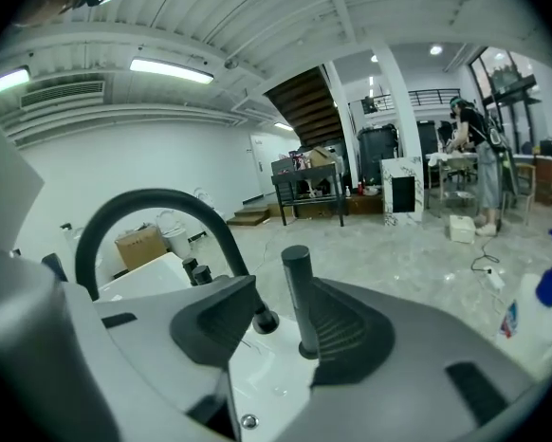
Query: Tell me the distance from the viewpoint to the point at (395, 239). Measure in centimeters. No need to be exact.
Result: 120 centimeters.
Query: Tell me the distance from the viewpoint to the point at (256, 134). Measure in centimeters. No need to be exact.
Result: 412 centimeters.
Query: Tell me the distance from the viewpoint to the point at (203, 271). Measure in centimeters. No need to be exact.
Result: 34 centimeters.
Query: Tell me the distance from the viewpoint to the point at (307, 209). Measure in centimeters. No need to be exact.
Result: 249 centimeters.
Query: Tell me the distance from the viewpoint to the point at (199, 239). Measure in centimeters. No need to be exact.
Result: 274 centimeters.
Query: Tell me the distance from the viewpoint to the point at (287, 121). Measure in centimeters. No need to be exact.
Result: 315 centimeters.
